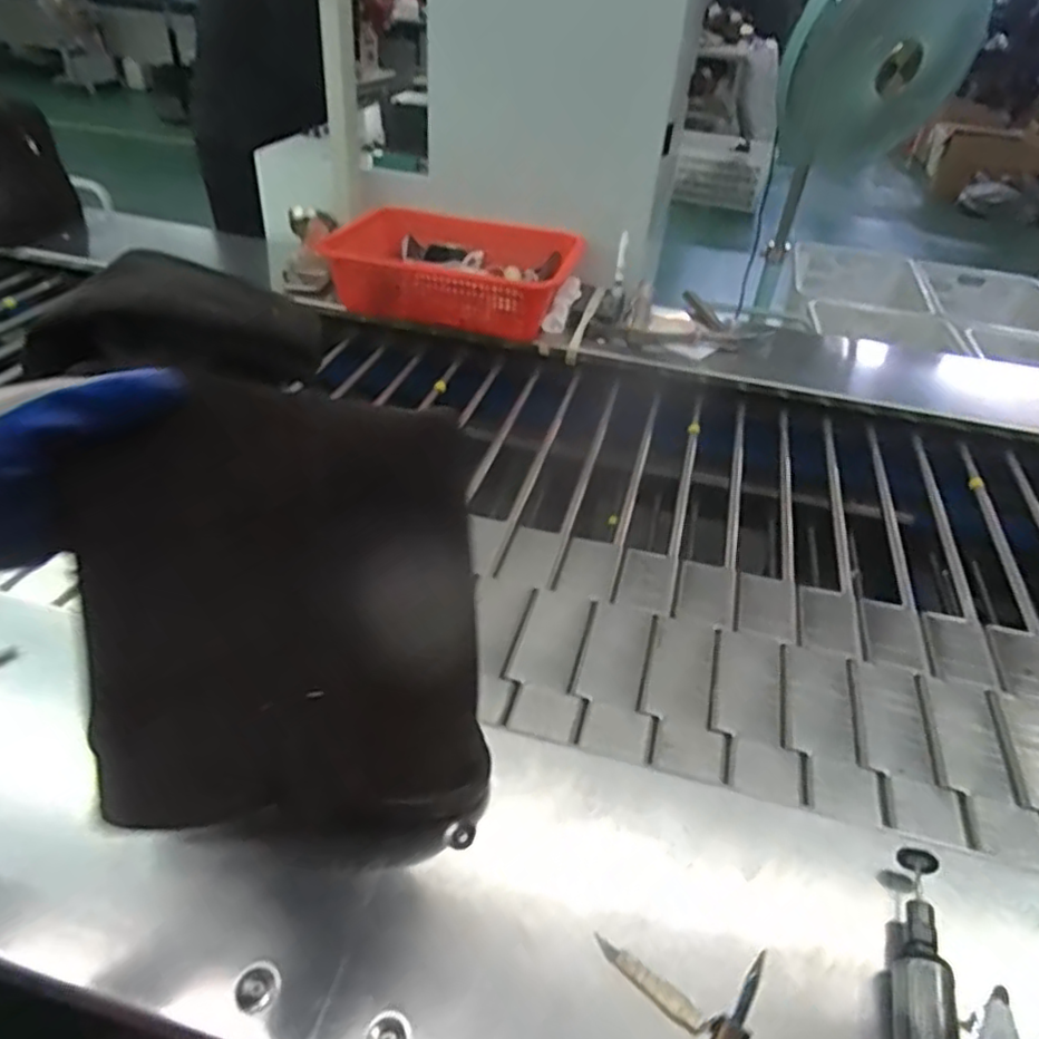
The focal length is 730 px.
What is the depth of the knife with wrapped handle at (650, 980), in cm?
44.5
